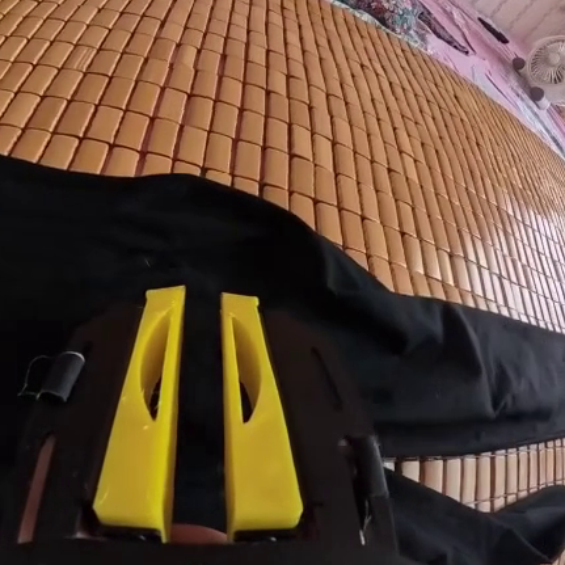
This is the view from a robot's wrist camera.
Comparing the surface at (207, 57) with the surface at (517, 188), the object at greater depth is the surface at (517, 188).
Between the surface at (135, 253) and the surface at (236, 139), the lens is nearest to the surface at (135, 253).
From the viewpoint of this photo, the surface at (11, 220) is 180 mm away.
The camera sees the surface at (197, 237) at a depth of 228 mm.
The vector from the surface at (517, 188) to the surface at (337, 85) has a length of 357 mm.
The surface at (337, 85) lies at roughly 401 mm from the camera.
